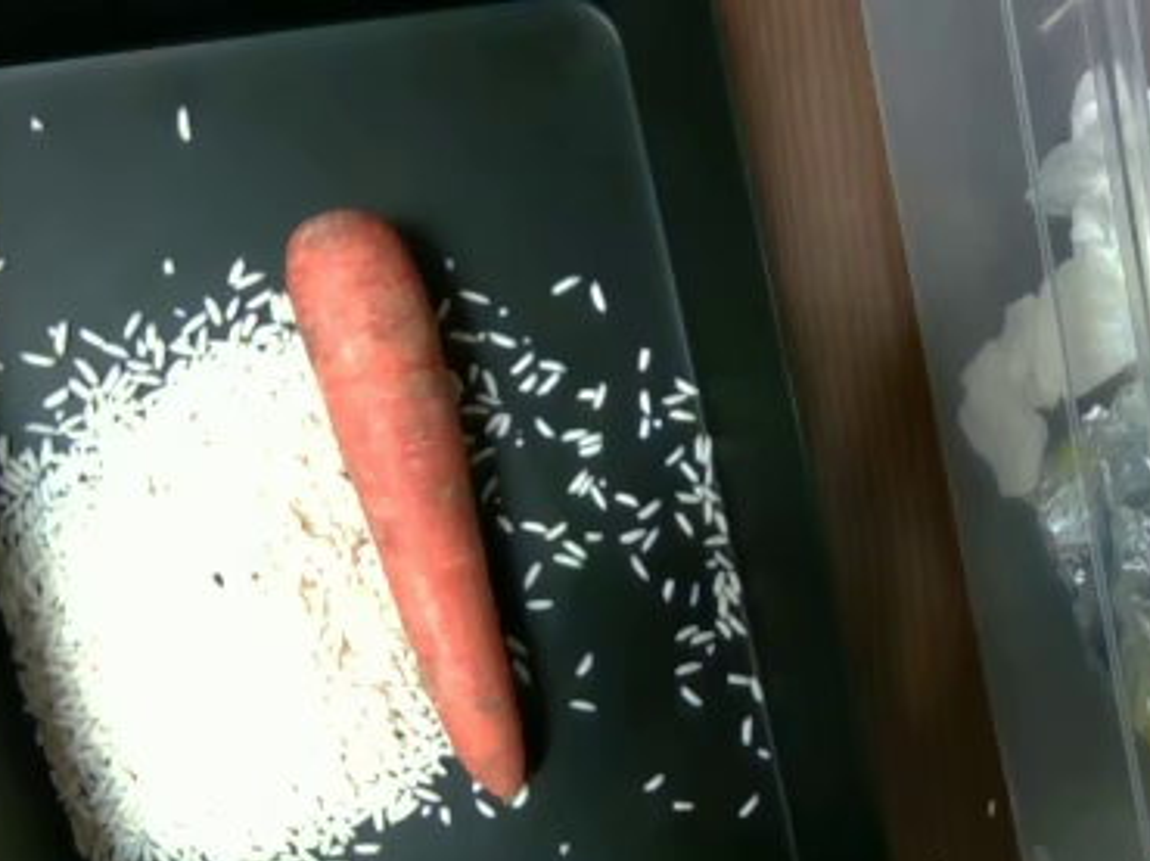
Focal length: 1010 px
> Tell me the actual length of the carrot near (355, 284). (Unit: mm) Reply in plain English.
The estimate for the length of the carrot near (355, 284) is 137 millimeters.
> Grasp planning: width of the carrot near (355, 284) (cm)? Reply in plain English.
The carrot near (355, 284) is approximately 2.2 centimeters in width.
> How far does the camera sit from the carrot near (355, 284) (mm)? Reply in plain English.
From the viewpoint of this photo, the carrot near (355, 284) is 215 millimeters away.
